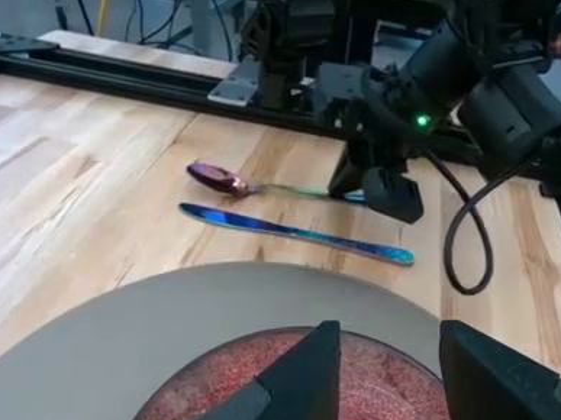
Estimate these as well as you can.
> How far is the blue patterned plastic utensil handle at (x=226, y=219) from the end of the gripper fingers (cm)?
36.1 centimeters
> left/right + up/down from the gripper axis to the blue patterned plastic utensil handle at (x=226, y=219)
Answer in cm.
left by 12.6 centimeters, down by 5.9 centimeters
